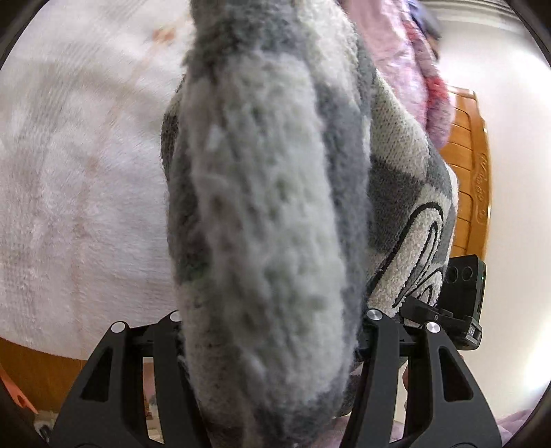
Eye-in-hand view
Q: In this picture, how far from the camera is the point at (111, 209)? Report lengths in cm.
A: Around 21 centimetres.
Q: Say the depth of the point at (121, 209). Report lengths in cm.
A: Around 22 centimetres.
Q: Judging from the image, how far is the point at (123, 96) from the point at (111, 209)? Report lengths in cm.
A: Around 15 centimetres.
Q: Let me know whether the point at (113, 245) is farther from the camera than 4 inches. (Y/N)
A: Y.
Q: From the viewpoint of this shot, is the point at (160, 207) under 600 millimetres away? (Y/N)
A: Y.
